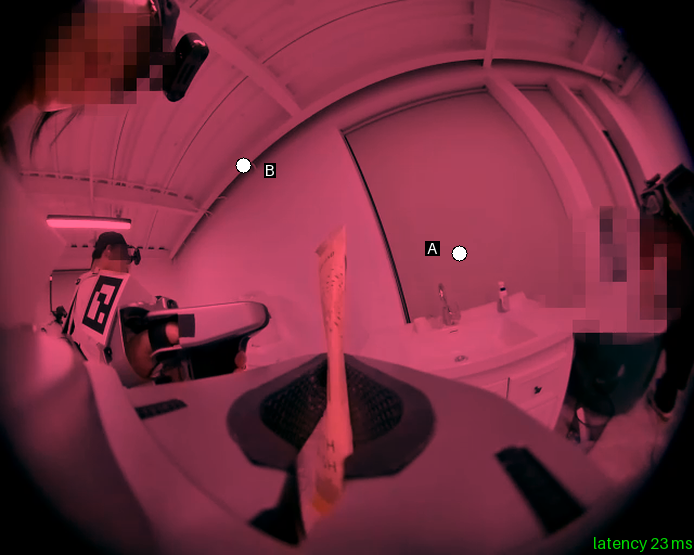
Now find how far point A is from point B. about 2.000 metres
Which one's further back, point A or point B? point B
